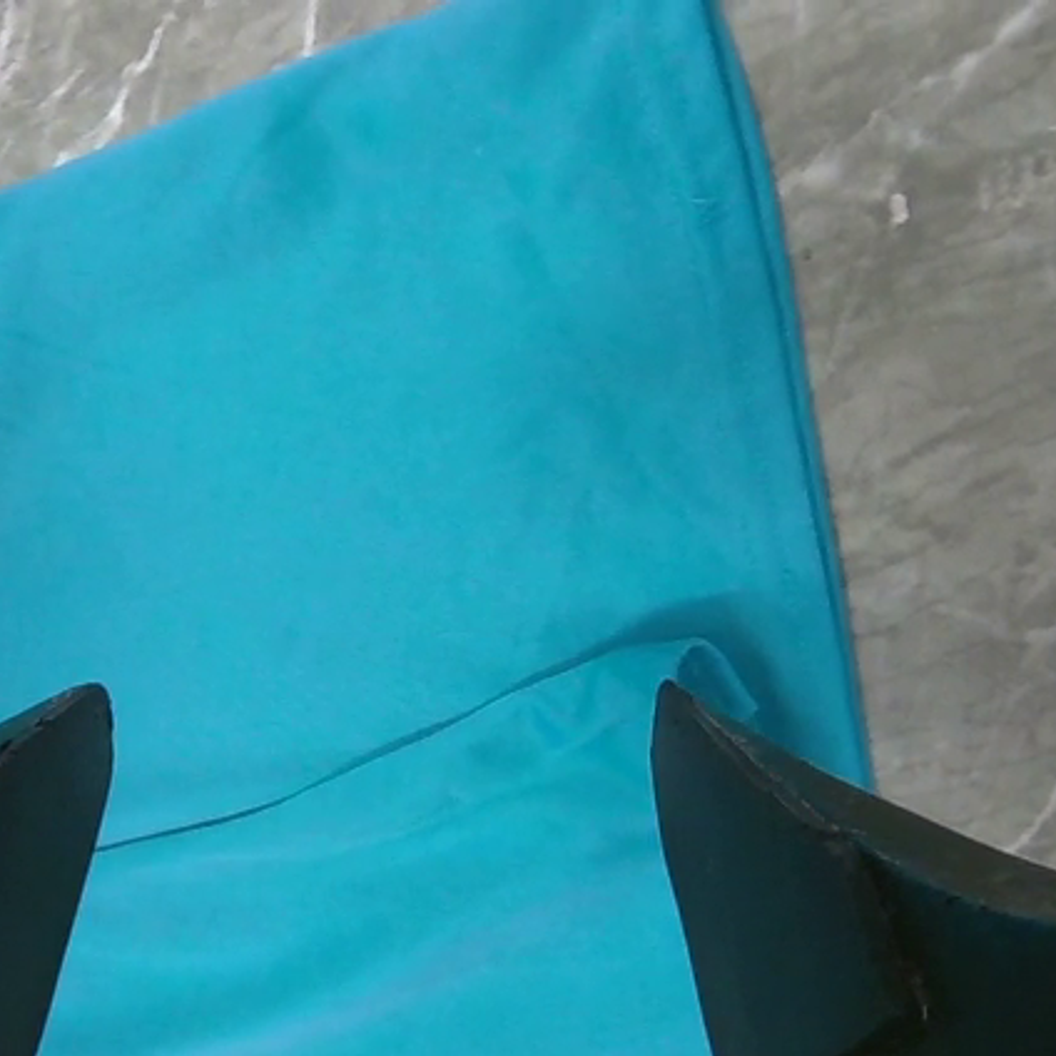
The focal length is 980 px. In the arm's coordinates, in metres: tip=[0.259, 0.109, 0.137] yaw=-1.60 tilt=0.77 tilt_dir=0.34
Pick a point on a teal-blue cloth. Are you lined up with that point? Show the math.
Teal-blue cloth: pixel (354, 422)
Where the gripper would land if lowered vertically: (550, 586)
Offset right in the image ≈ -0.056 m
Offset up in the image ≈ 0.044 m
Image right, in the arm's axes = (cos(yaw), sin(yaw)) = (cos(-1.60), sin(-1.60)) = (-0.029, -1.000)
Image up, in the arm's axes = (-sin(yaw), cos(yaw)) = (1.000, -0.029)
Move = offset right · image right + offset up · image up = -0.056 · (-0.029, -1.000) + 0.044 · (1.000, -0.029) = (0.046, 0.055) m
Target = tip + move = (0.259, 0.109) + (0.046, 0.055) = (0.305, 0.164) m
Distance to move = √(0.046² + 0.055²) = 0.072 m
Lined up (within 0.02 m)? 0.072 ≥ 0.02, so no
